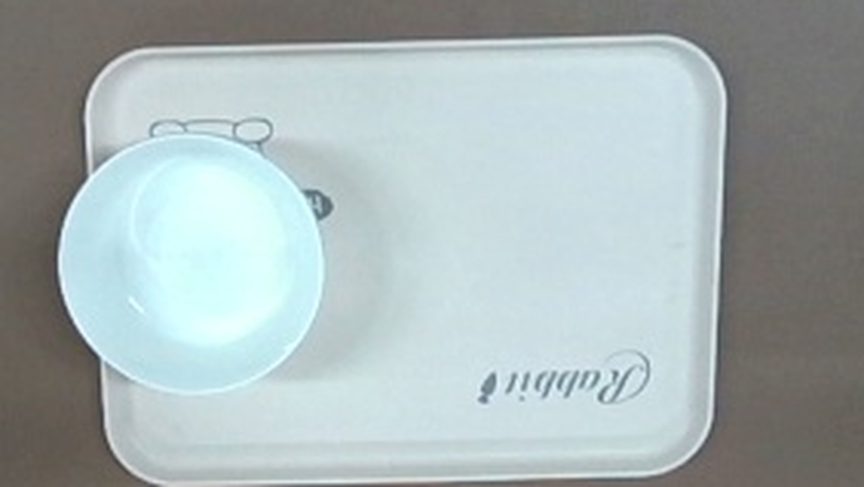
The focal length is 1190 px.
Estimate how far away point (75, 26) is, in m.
0.569
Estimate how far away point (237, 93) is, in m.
0.573
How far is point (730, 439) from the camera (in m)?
0.607
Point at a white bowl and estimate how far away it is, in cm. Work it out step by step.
Pixel: (188, 258)
Edge pixels: (59, 264), (323, 264)
Size in pixels = 323 − 59 = 264 px
Physical size ≈ 12.0 cm
Depth = focal length × physical size ÷ size in pixels = 1190 × 12.0 ÷ 264 = 54.1 cm
